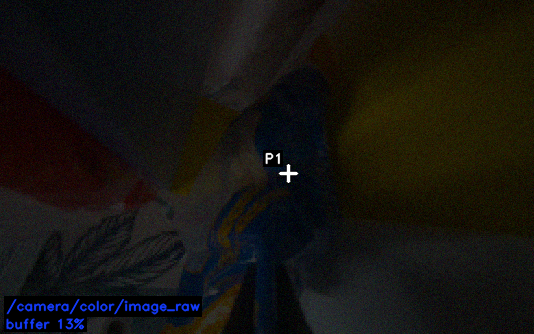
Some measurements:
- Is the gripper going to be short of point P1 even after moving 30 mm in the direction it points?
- yes
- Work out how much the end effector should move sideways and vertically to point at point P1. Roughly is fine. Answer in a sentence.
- For the TCP to aim directly at point P1, the required in-plane correction is 16 mm to the right and 30 mm up.
